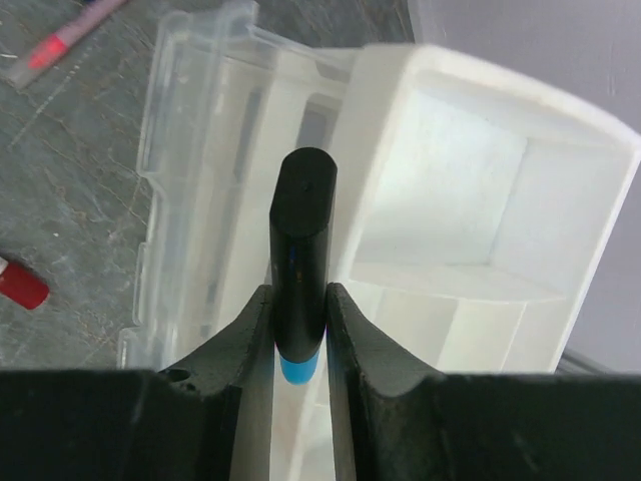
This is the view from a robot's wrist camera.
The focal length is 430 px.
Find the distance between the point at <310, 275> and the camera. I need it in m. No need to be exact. Approx. 0.11 metres.
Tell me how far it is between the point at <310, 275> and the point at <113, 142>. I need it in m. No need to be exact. Approx. 0.27 metres.
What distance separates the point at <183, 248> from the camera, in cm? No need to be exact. Approx. 38 centimetres.
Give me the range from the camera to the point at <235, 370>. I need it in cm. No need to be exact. Approx. 8 centimetres.
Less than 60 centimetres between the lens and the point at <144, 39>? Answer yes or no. Yes.
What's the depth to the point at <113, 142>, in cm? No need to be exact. Approx. 32 centimetres.
